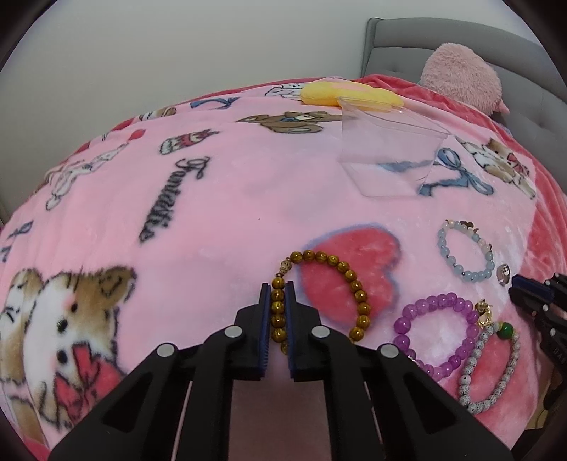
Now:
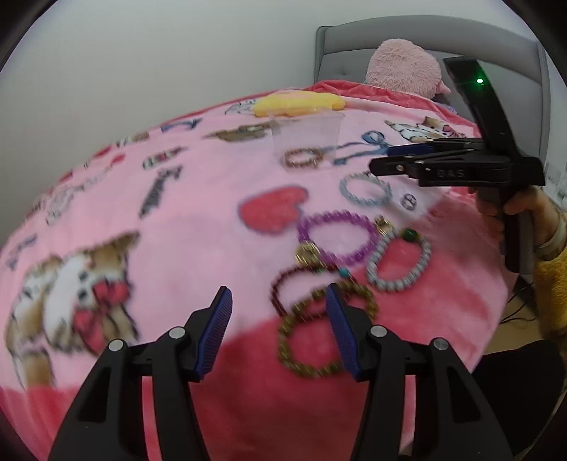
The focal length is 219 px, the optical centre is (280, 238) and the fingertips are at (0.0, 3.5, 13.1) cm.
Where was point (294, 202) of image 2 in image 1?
[384, 264]
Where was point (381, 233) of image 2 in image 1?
[481, 328]
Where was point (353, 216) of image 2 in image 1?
[459, 301]
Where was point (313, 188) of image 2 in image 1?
[405, 238]
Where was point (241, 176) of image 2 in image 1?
[296, 191]
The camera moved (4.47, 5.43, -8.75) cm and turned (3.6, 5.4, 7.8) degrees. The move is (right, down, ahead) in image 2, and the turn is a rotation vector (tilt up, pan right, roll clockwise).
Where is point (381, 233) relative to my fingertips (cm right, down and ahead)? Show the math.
In image 1: (481, 328)
Lens distortion: too large to triangulate
Depth ≈ 19.2 cm
Right of the camera ≈ 9.5 cm
Down from the camera ≈ -0.4 cm
Offset = (right, down, depth) − fingertips = (9.5, -0.4, 19.2) − (0.0, 3.5, 13.1) = (9.5, -3.9, 6.1) cm
Between the fingers? no
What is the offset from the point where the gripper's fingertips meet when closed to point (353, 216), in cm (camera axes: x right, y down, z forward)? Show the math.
In image 1: (459, 301)
Lens distortion: too large to triangulate
Depth ≈ 20.2 cm
Right of the camera ≈ 7.0 cm
Down from the camera ≈ -2.1 cm
Offset = (right, down, depth) − fingertips = (7.0, -2.1, 20.2) − (0.0, 3.5, 13.1) = (7.0, -5.6, 7.1) cm
Between the fingers? no
